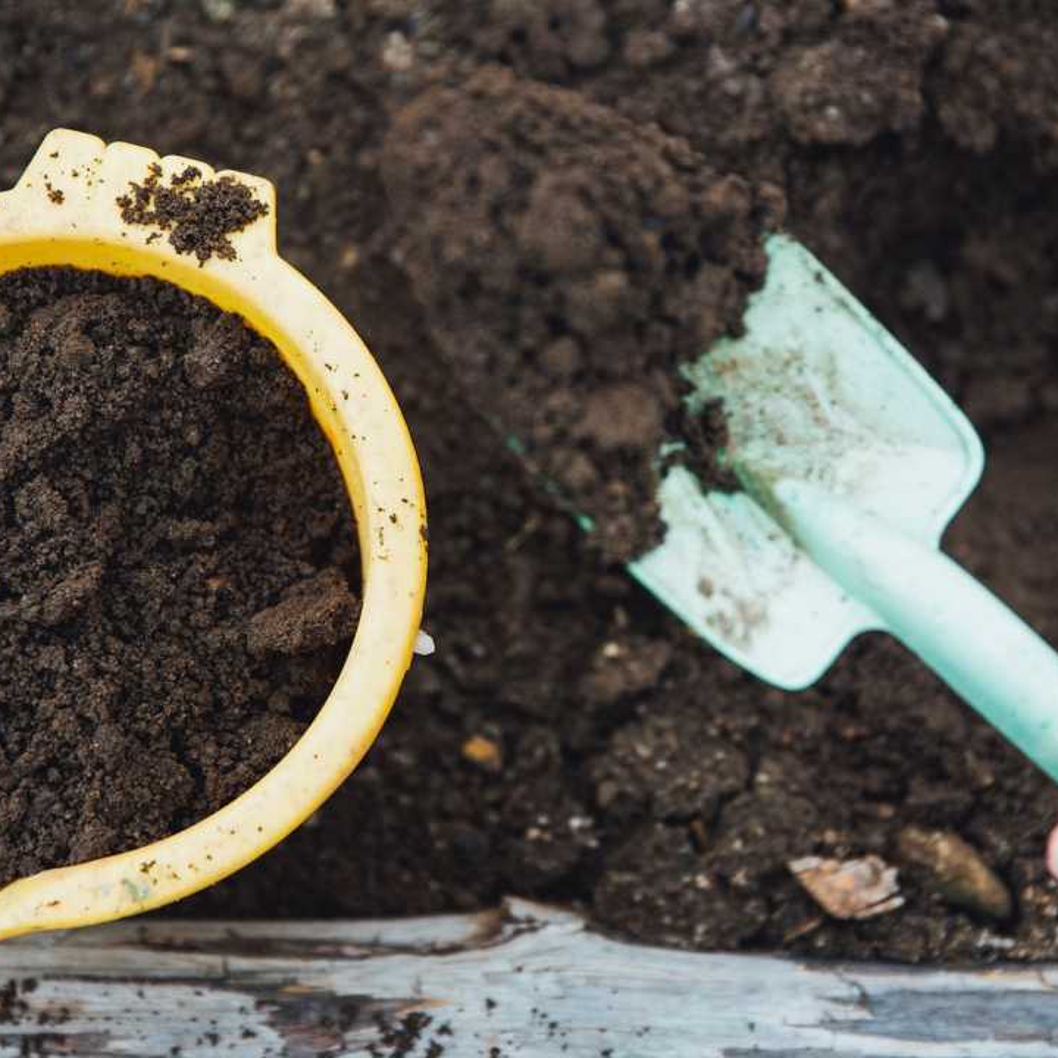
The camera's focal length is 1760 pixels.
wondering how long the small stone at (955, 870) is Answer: approximately 3 cm
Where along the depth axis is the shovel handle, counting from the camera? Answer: approximately 37 cm
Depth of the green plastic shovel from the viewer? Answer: approximately 40 cm
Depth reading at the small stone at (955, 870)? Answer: approximately 41 cm
